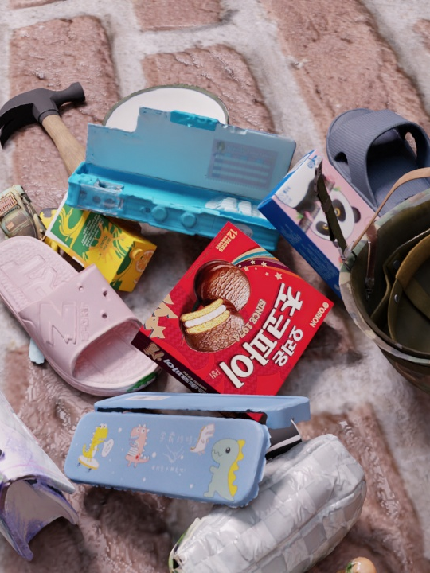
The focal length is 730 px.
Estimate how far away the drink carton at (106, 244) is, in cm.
79.6
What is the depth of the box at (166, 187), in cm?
77.4
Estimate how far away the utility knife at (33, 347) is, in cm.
80.6
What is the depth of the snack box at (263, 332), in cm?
69.7
